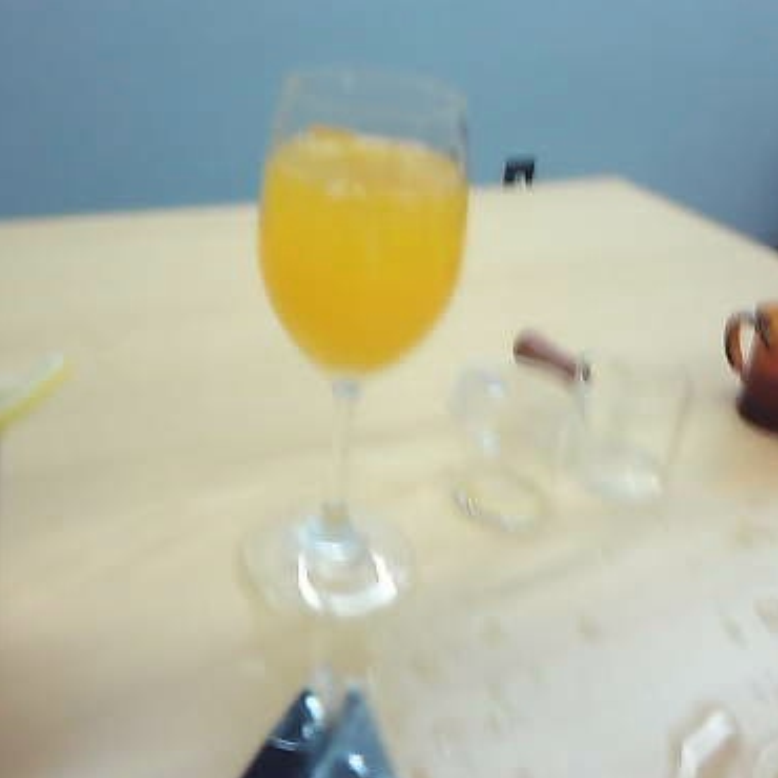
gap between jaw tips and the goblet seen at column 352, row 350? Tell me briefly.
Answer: 24.9 cm, roughly.
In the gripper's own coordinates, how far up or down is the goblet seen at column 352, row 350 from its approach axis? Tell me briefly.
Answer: The gripper should go 8.6 cm down.
